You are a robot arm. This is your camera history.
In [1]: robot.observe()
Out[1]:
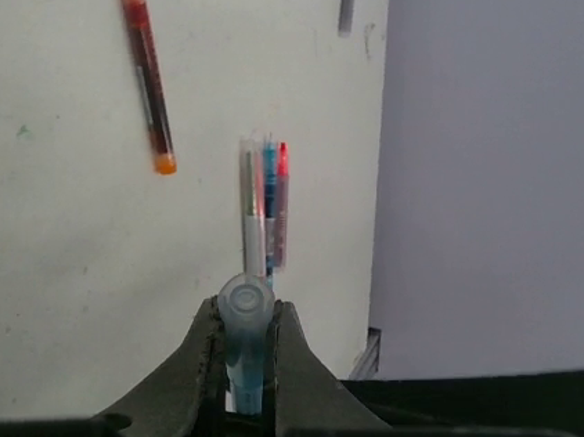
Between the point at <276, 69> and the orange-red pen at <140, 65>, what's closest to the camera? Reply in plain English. The orange-red pen at <140, 65> is closer to the camera.
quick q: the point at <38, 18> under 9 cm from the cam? no
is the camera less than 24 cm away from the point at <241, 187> no
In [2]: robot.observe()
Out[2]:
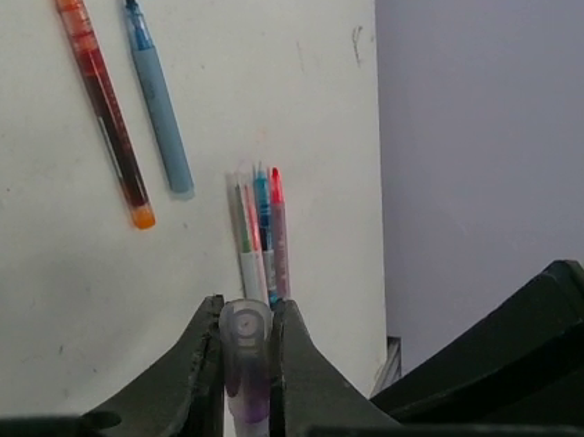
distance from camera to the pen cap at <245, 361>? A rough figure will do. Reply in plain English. Somewhere near 13 cm.
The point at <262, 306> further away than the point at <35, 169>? no
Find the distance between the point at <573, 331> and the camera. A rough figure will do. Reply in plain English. Somewhere near 16 cm.
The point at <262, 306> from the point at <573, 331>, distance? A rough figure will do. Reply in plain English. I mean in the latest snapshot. Best guess: 10 cm.
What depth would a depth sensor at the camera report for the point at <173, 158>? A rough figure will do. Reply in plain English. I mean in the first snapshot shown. The camera is 28 cm from the point at <173, 158>.
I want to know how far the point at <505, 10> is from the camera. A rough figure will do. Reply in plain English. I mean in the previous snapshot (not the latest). Looks like 68 cm.
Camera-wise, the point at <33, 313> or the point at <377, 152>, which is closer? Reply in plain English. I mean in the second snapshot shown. Should be the point at <33, 313>.
